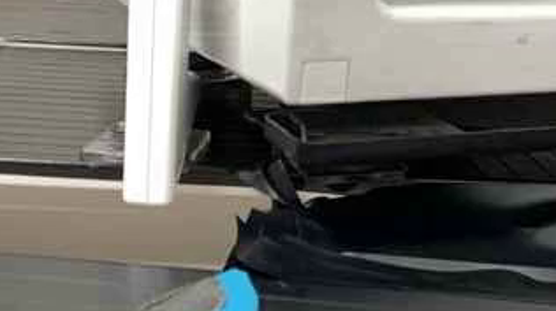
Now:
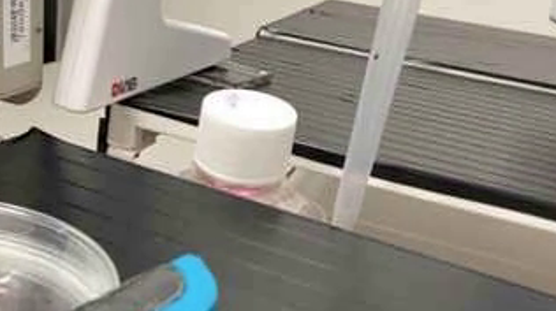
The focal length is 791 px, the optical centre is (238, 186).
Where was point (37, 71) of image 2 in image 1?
out of view
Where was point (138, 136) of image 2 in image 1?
out of view
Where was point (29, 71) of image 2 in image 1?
out of view
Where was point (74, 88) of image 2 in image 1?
out of view
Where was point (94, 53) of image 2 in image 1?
out of view
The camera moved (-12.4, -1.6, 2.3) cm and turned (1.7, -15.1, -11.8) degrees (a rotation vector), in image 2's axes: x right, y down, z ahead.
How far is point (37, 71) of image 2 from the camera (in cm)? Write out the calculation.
Match in image 1: out of view, so can't triangulate
Depth ≈ 33.4 cm
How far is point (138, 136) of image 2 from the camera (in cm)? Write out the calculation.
Match in image 1: out of view, so can't triangulate
Depth ≈ 35.4 cm
